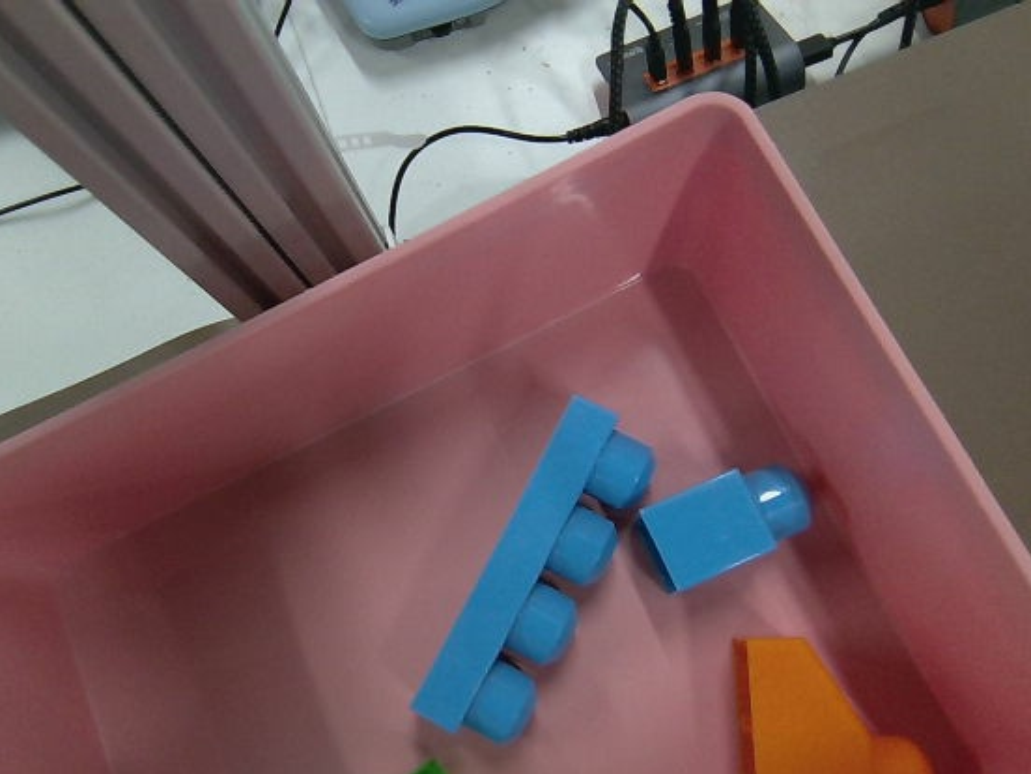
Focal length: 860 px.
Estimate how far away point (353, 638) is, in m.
0.346
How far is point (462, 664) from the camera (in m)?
0.307
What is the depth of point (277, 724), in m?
0.344
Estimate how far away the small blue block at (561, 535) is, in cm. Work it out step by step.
Physical span ≈ 11.9 cm
Edge pixels: (463, 724), (616, 432)
Span in pixels = √((616 − 463)² + (724 − 432)²) = 330 px
Depth = focal length × physical span ÷ span in pixels = 860 × 11.9 ÷ 330 = 31.0 cm
